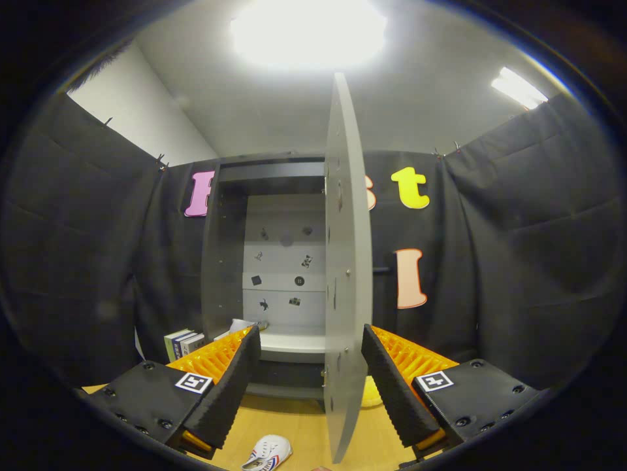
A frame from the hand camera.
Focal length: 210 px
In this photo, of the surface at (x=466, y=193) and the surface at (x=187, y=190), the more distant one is the surface at (x=187, y=190).
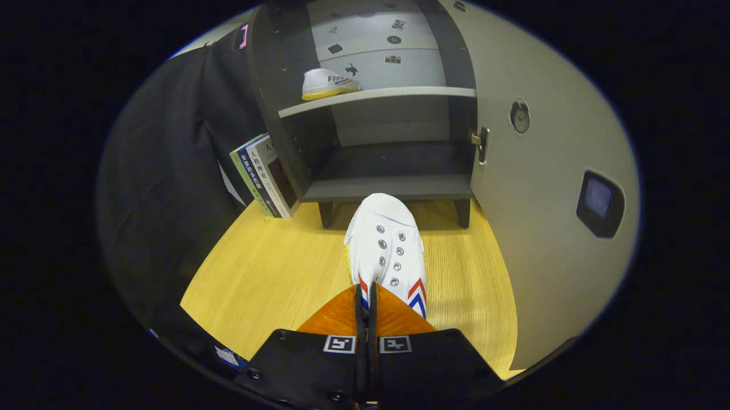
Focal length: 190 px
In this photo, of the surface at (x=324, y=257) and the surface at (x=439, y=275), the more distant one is the surface at (x=324, y=257).
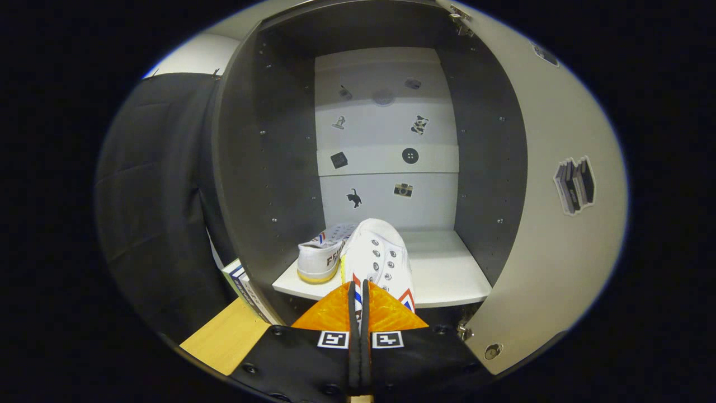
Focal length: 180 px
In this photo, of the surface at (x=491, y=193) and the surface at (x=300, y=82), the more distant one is the surface at (x=300, y=82).
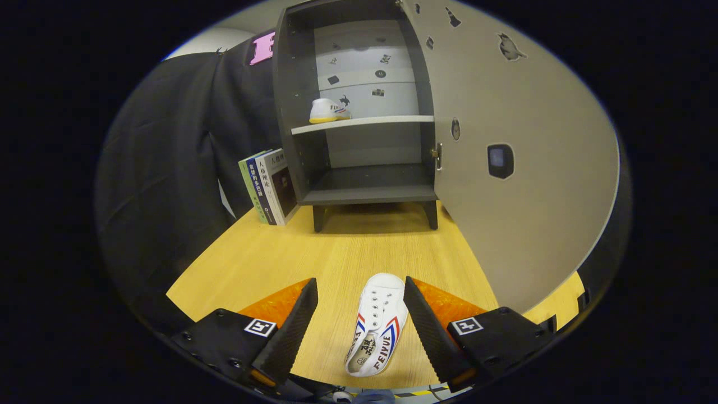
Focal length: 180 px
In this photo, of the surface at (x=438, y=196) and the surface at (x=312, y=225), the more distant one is the surface at (x=312, y=225).
